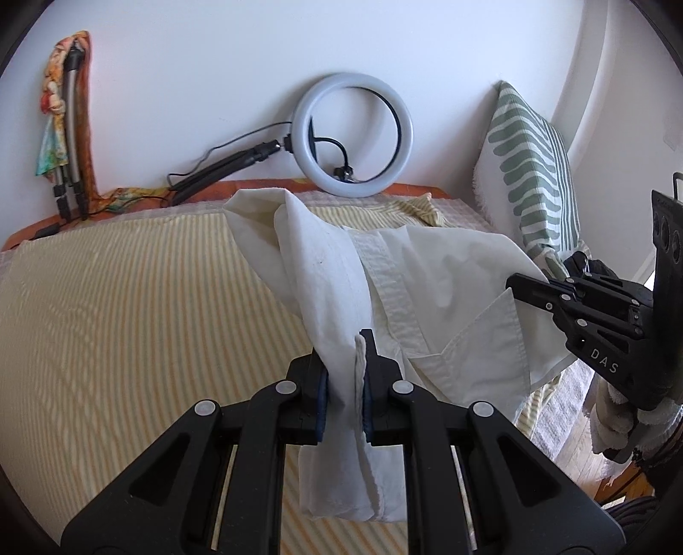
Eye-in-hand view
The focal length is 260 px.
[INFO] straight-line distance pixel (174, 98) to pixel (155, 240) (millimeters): 241
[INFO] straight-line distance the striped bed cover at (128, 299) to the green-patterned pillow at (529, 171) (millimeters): 854
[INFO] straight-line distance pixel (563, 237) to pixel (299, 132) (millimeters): 937
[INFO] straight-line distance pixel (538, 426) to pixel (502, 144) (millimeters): 678
